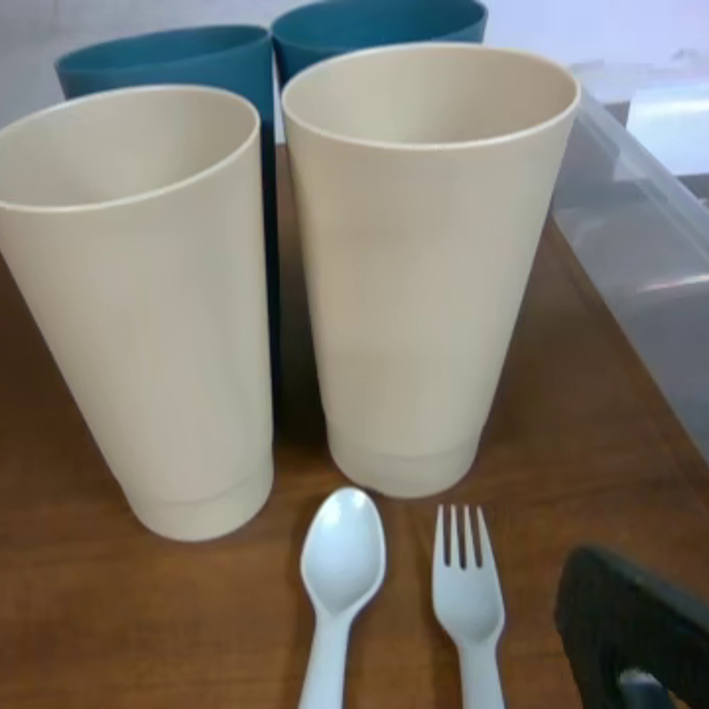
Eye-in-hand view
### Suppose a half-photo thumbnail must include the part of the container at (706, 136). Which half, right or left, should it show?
right

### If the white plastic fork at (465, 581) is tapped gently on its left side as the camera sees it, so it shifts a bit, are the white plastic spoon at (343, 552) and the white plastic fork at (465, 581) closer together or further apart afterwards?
further apart

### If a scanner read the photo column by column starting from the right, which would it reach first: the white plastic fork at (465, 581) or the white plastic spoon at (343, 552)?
the white plastic fork

